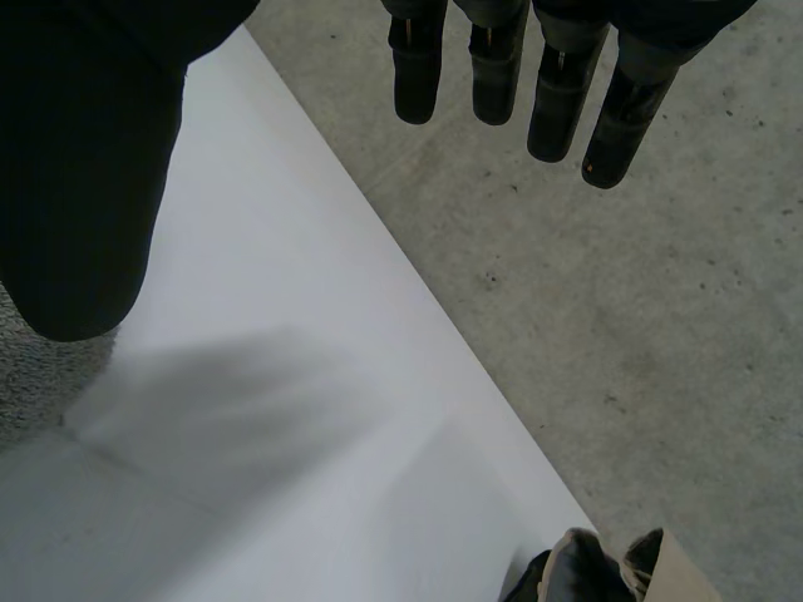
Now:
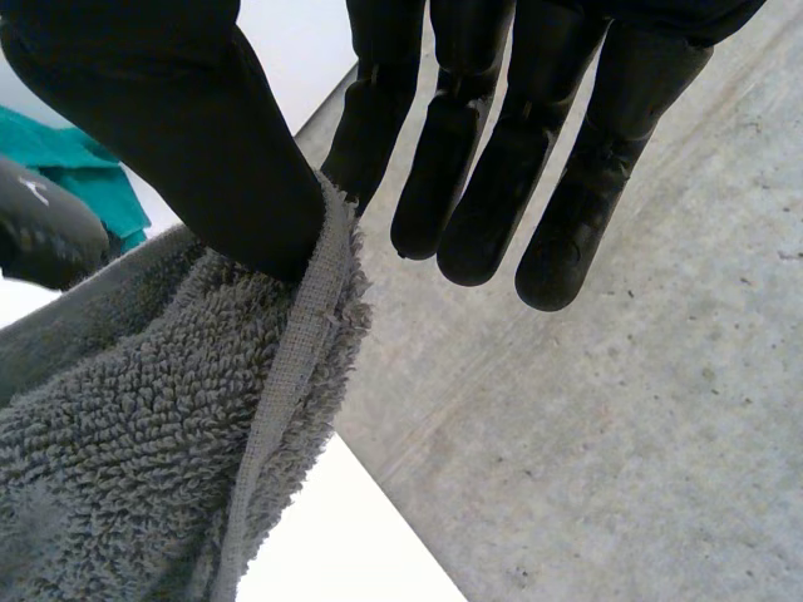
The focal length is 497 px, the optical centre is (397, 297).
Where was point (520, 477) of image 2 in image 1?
[505, 191]
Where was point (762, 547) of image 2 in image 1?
[722, 263]
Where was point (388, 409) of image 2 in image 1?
[380, 118]
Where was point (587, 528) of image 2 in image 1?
[561, 241]
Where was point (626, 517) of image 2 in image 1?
[602, 232]
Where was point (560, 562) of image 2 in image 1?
[528, 270]
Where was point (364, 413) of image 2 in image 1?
[354, 121]
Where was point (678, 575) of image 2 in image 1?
[636, 284]
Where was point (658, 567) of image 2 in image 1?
[619, 277]
